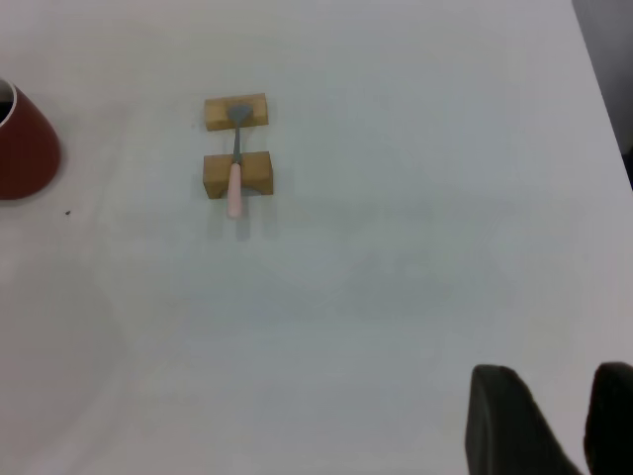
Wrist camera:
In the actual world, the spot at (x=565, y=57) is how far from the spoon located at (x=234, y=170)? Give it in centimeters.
My estimate is 39 cm.
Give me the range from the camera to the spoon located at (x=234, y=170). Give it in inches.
Around 23 in.
